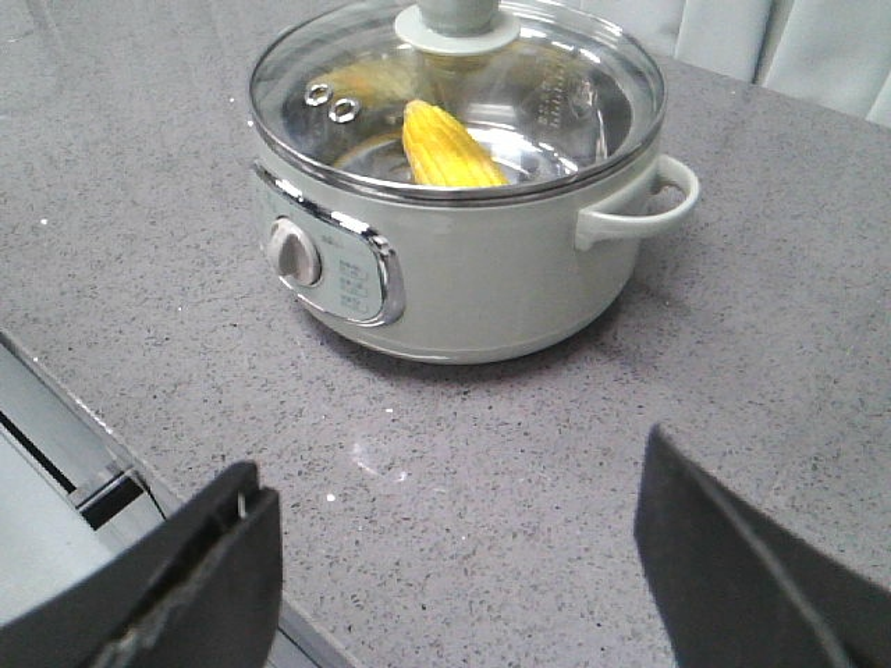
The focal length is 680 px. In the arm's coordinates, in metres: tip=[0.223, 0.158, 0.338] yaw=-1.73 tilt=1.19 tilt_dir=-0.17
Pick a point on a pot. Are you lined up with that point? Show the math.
Pot: at (422, 272)
Going straight down, the gripper lands: below the picture
Offset right in the picture: about -0.012 m
Offset up in the picture: about 0.208 m
Picture right, in the arm's axes = (cos(yaw), sin(yaw)) = (cos(-1.73), sin(-1.73)) = (-0.159, -0.987)
Picture up, in the arm's axes = (-sin(yaw), cos(yaw)) = (0.987, -0.159)
Move = offset right * picture right + offset up * picture up = -0.012 * (-0.159, -0.987) + 0.208 * (0.987, -0.159) = (0.207, -0.021) m
New position = tip + move = (0.223, 0.158) + (0.207, -0.021) = (0.430, 0.137) m
Length of the move = sqrt(0.207^2 + (-0.021)^2) = 0.208 m
Lined up (within 0.02 m)? 0.208 >= 0.02, so no
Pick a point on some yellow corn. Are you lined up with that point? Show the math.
Yellow corn: at (443, 153)
Going straight down, the gripper lands: below the picture
Offset right in the picture: about 0.000 m
Offset up in the picture: about 0.324 m
Picture right, in the arm's axes = (cos(yaw), sin(yaw)) = (cos(-1.73), sin(-1.73)) = (-0.159, -0.987)
Picture up, in the arm's axes = (-sin(yaw), cos(yaw)) = (0.987, -0.159)
Move = offset right * picture right + offset up * picture up = 0.000 * (-0.159, -0.987) + 0.324 * (0.987, -0.159) = (0.320, -0.052) m
New position = tip + move = (0.223, 0.158) + (0.320, -0.052) = (0.543, 0.106) m
Length of the move = sqrt(0.320^2 + (-0.052)^2) = 0.324 m
Lined up (within 0.02 m)? 0.324 >= 0.02, so no
